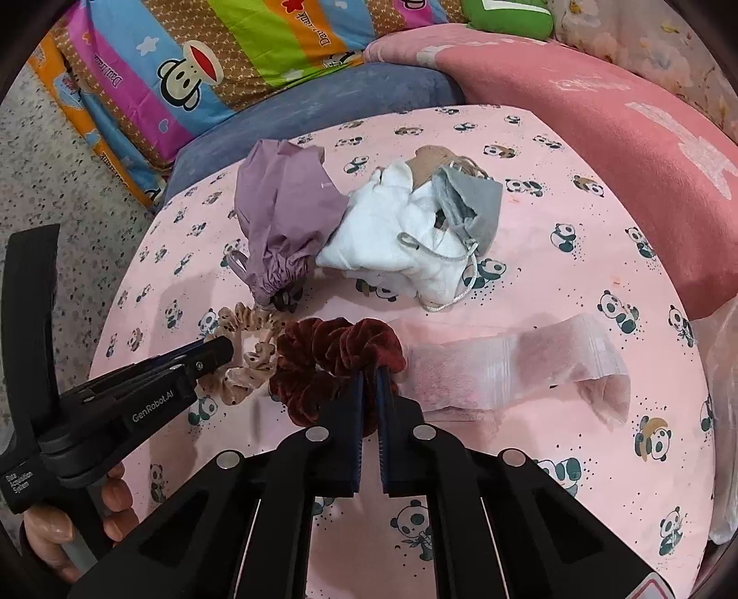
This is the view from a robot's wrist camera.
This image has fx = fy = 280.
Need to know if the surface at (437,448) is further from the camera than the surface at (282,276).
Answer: no
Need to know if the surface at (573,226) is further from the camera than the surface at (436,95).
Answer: no
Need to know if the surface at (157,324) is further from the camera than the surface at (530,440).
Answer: yes
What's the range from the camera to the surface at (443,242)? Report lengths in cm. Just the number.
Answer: 17.0
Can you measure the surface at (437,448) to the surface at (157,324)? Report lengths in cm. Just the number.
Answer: 30.2
